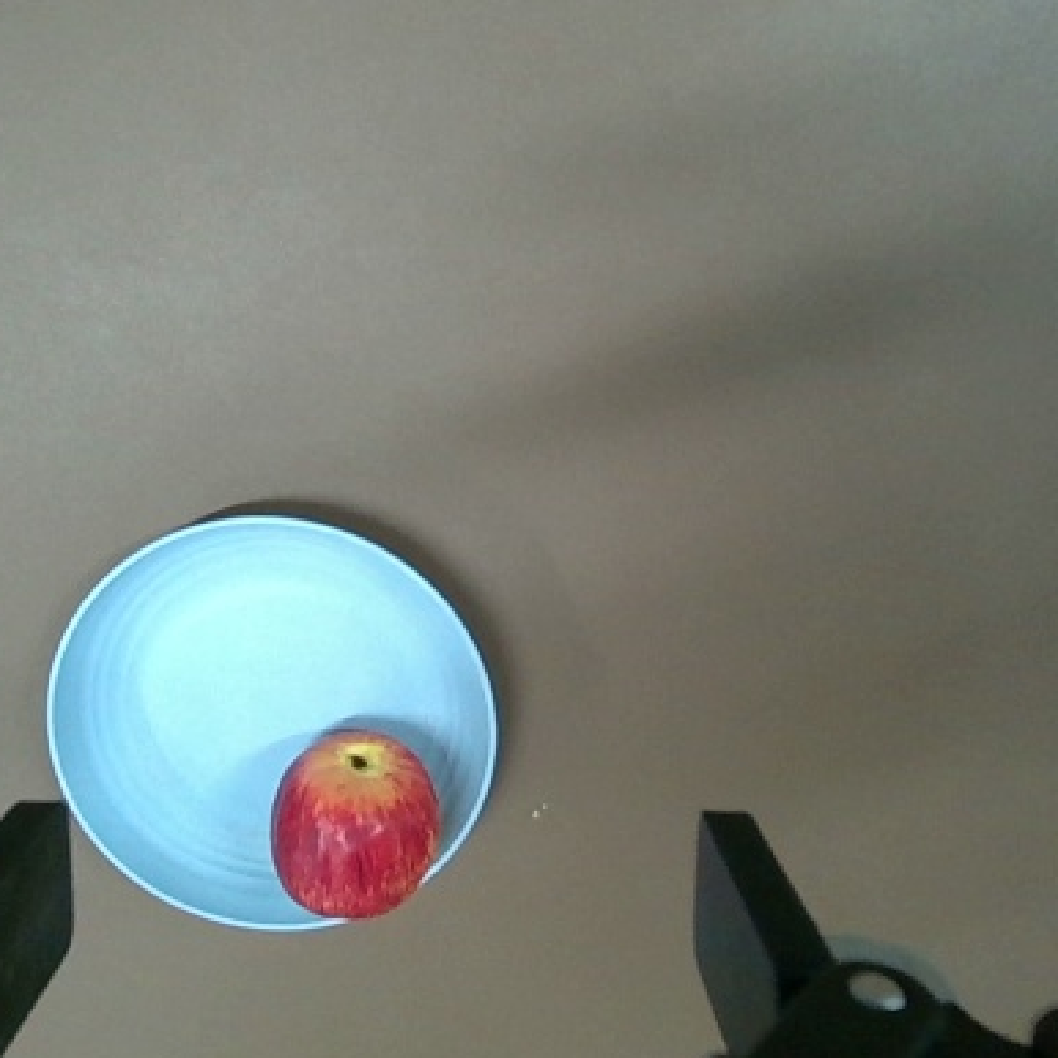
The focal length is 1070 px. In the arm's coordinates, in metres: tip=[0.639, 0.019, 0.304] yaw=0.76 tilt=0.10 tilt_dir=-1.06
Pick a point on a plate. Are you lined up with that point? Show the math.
Plate: pixel (198, 678)
Spot straight below the gripper: (446, 485)
Gap right in the picture ≈ -0.114 m
Gap up in the picture ≈ -0.088 m
Picture right, in the arm's axes = (cos(yaw), sin(yaw)) = (cos(0.76), sin(0.76)) = (0.725, 0.689)
Picture up, in the arm's axes = (-sin(yaw), cos(yaw)) = (-0.689, 0.725)
Move = gap right × picture right + gap up × picture up = -0.114 × (0.725, 0.689) + (-0.088) × (-0.689, 0.725) = (-0.022, -0.142) m
Target = tip + move = (0.639, 0.019) + (-0.022, -0.142) = (0.617, -0.123) m
Length of the move = √((-0.022)² + (-0.142)²) = 0.144 m
Lined up (within 0.02 m)? 0.144 ≥ 0.02, so no
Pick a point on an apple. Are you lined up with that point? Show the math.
Apple: pixel (360, 823)
Spot straight below the gripper: (446, 485)
Gap right in the picture ≈ -0.036 m
Gap up in the picture ≈ -0.129 m
Picture right, in the arm's axes = (cos(yaw), sin(yaw)) = (cos(0.76), sin(0.76)) = (0.725, 0.689)
Picture up, in the arm's axes = (-sin(yaw), cos(yaw)) = (-0.689, 0.725)
Move = gap right × picture right + gap up × picture up = -0.036 × (0.725, 0.689) + (-0.129) × (-0.689, 0.725) = (0.063, -0.118) m
Target = tip + move = (0.639, 0.019) + (0.063, -0.118) = (0.702, -0.099) m
Length of the move = √(0.063² + (-0.118)²) = 0.134 m
Lined up (within 0.02 m)? 0.134 ≥ 0.02, so no
